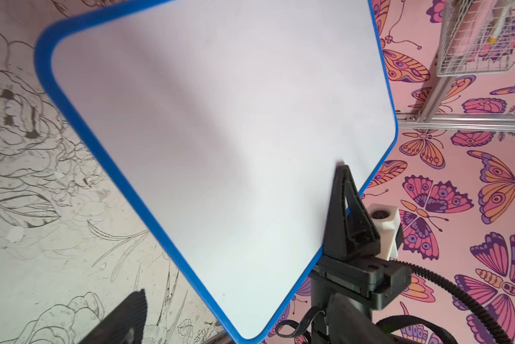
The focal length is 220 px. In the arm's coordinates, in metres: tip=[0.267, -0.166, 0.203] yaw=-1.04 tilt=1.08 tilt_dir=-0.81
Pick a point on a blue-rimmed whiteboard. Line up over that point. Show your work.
Blue-rimmed whiteboard: at (219, 92)
Spot straight below the gripper: (36, 215)
Error right in the picture ≈ 0.045 m
Error up in the picture ≈ 0.087 m
Picture right, in the arm's axes = (cos(yaw), sin(yaw)) = (cos(-1.04), sin(-1.04)) = (0.506, -0.862)
Picture up, in the arm's axes = (-sin(yaw), cos(yaw)) = (0.862, 0.506)
Move = error right * picture right + error up * picture up = 0.045 * (0.506, -0.862) + 0.087 * (0.862, 0.506) = (0.098, 0.005) m
Goal = tip + move = (0.267, -0.166) + (0.098, 0.005) = (0.365, -0.161) m
Length of the move = sqrt(0.098^2 + 0.005^2) = 0.098 m
Lined up before the move (within 0.02 m)? 0.098 >= 0.02, so no
